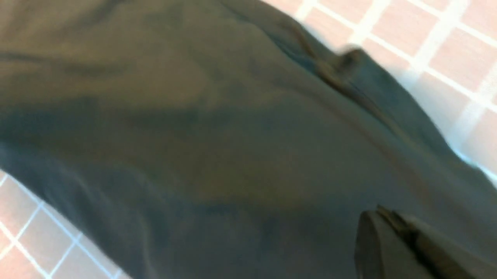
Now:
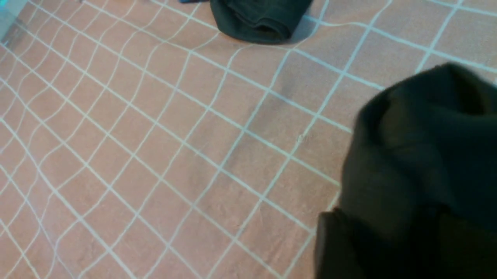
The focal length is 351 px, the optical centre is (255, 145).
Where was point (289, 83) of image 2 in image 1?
out of view
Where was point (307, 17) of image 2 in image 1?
out of view
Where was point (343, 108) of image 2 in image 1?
out of view
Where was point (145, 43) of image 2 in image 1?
out of view
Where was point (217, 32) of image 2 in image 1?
out of view
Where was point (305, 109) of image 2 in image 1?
out of view
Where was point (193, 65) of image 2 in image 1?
out of view
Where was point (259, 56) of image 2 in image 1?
out of view
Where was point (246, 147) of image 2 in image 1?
out of view
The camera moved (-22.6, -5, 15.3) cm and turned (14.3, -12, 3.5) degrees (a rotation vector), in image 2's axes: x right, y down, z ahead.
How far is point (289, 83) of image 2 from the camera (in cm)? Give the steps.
Same point in image 1: out of view, so can't triangulate
Estimated depth ≈ 29.5 cm
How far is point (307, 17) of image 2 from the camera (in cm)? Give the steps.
Same point in image 1: out of view, so can't triangulate
Estimated depth ≈ 30.9 cm
